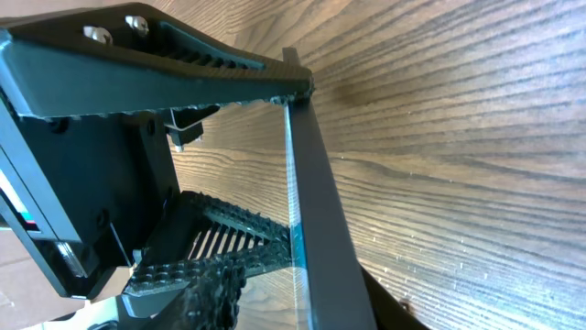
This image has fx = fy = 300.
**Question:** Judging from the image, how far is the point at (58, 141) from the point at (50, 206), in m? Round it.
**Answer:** Best guess: 0.02 metres.

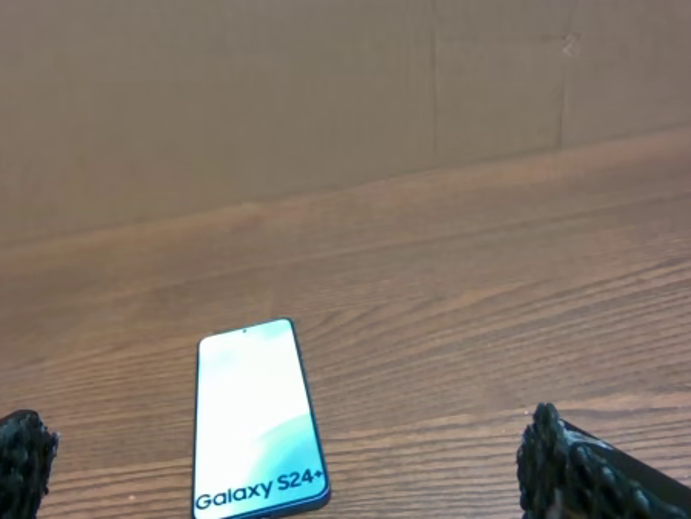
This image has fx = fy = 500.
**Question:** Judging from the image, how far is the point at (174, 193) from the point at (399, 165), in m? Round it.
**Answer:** Best guess: 0.28 metres.

